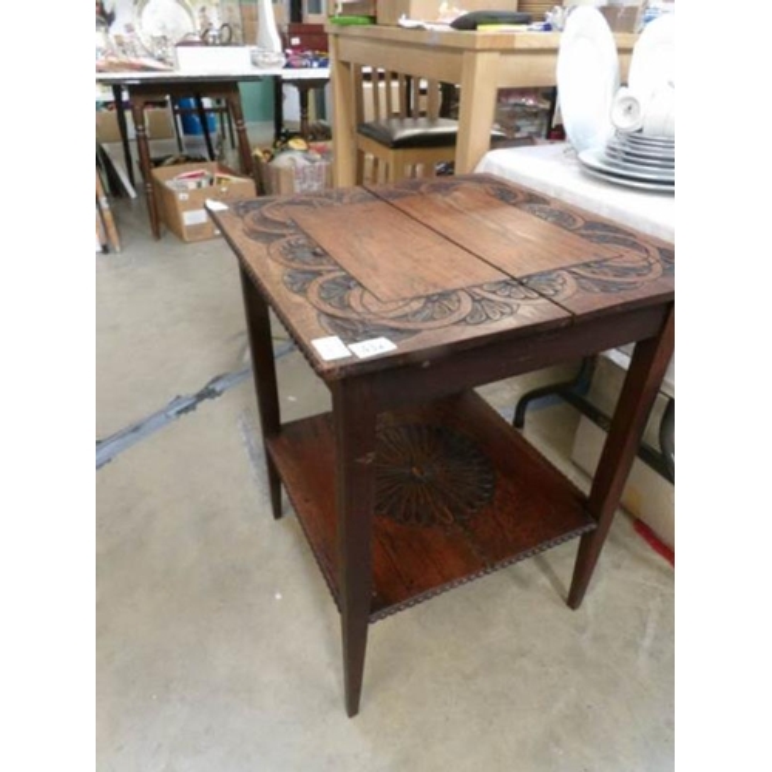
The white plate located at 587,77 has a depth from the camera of 5 ft.
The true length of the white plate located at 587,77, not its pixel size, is 1 ft.
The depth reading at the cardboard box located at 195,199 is 9 ft.
